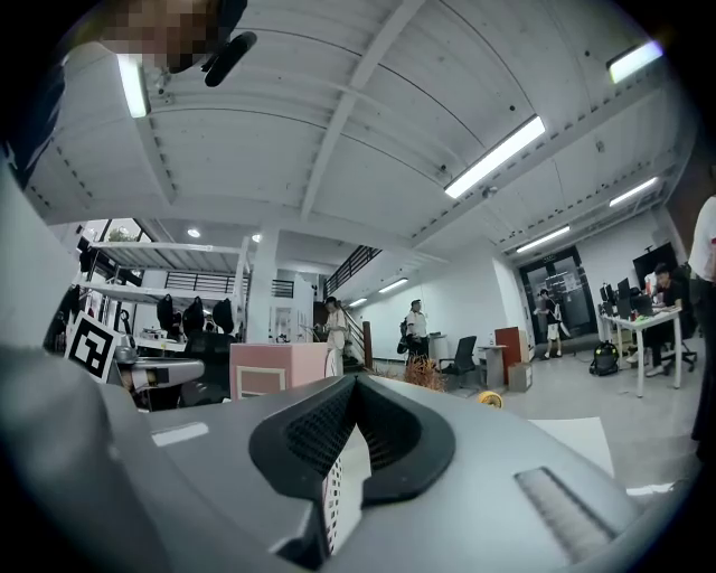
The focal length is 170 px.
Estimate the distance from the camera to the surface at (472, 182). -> 1.29 metres
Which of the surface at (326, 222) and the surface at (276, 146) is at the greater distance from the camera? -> the surface at (326, 222)
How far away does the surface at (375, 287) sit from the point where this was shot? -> 4.88 metres
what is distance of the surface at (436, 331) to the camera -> 3.50 metres
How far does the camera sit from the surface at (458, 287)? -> 3.19 metres
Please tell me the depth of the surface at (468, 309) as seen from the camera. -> 2.93 metres
